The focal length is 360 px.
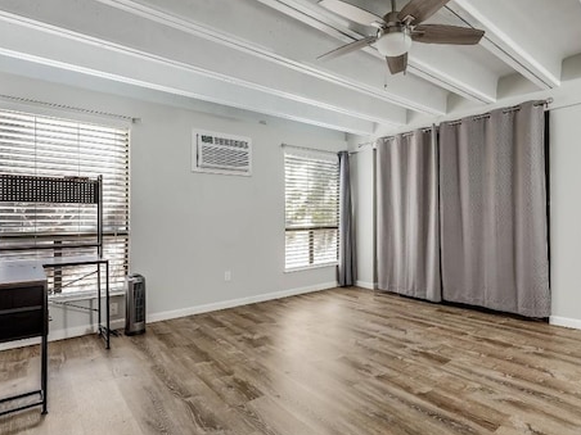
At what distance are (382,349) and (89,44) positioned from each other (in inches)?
137

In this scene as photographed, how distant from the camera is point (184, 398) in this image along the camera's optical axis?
2470 millimetres

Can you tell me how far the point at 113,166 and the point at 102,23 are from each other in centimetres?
172

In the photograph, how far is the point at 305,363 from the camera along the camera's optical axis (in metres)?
2.92

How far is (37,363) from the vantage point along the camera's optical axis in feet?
10.7

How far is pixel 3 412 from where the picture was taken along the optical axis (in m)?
2.38

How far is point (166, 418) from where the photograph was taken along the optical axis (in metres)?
2.24

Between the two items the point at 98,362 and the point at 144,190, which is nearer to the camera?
the point at 98,362

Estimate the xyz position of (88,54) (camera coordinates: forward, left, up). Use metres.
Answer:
(3.40, 1.72, 1.41)

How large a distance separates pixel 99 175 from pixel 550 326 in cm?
493

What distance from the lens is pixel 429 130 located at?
4715 mm

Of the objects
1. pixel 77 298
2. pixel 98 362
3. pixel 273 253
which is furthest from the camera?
pixel 273 253

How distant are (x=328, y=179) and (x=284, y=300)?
2140 mm

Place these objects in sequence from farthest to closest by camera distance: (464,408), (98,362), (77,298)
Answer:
(77,298) → (98,362) → (464,408)

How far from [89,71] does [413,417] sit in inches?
147

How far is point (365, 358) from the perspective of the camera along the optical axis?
9.63 ft

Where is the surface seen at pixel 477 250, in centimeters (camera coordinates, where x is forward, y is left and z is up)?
(413, -230, -41)

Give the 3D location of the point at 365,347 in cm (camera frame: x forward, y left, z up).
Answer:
(320, -70, -119)

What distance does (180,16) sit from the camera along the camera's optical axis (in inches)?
97.1

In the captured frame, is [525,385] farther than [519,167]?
No

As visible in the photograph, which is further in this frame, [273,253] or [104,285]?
[273,253]

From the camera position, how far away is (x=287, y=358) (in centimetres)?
305

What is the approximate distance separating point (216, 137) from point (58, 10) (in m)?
2.22
